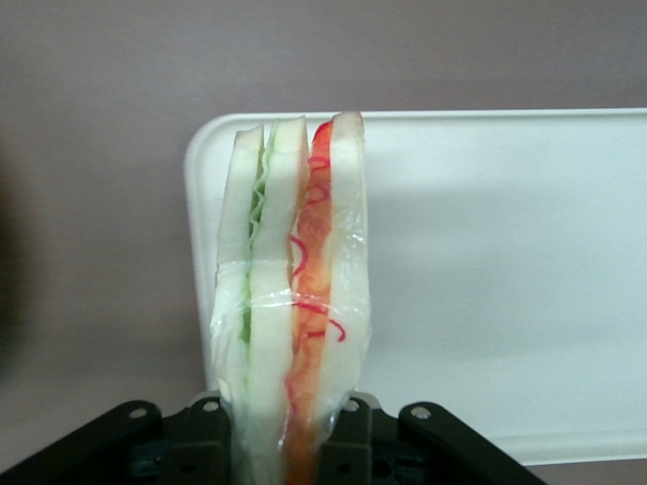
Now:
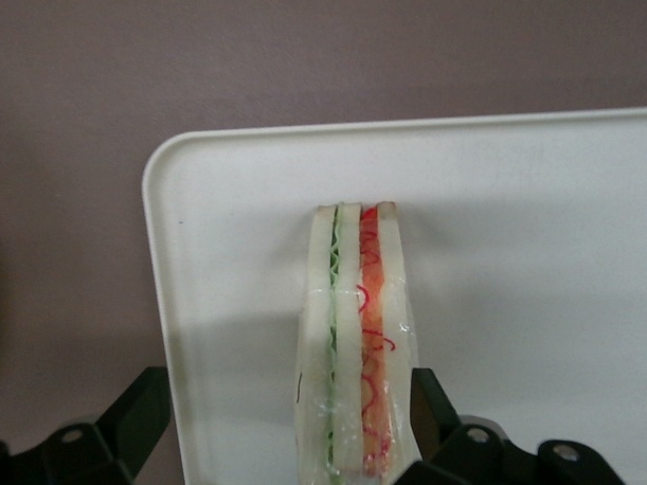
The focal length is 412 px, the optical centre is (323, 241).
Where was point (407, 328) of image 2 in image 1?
moved
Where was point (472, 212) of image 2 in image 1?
[486, 195]
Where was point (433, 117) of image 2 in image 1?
[456, 108]
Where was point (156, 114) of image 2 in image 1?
[199, 95]
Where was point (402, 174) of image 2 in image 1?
[426, 159]
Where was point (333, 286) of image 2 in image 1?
moved
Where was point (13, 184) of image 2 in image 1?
[54, 158]
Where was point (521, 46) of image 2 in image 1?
[537, 47]
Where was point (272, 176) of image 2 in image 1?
hidden
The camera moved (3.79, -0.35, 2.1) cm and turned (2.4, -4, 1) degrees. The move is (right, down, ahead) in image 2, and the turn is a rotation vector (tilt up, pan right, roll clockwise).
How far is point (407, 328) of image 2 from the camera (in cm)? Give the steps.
Same point in image 1: it moved, so can't triangulate
Depth: about 18.6 cm
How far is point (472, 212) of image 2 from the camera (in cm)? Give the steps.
Same point in image 1: (486, 195)
Lens distortion: small
With the camera's turn undone = (486, 195) rotated by (-2.4, 4, -1) degrees = (519, 208)
Disparity in x = 519 - 472 = 47 px
Pixels from centre = 519 - 323 = 196 px
Depth = (focal length * move right - pixels from centre * move ahead) / disparity = (412 * 3.79 - 196 * 2.1) / 47 = (1561.48 - 411.6) / 47 = 1149.88 / 47 = 24.5 cm
